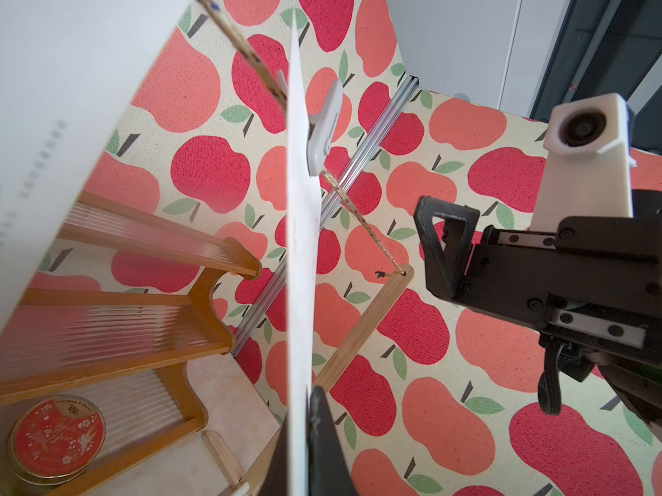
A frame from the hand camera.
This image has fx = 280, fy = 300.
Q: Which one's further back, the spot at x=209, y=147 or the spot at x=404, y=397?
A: the spot at x=404, y=397
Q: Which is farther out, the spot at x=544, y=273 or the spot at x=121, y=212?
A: the spot at x=121, y=212
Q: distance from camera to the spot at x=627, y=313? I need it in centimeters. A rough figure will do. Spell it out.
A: sixteen centimetres
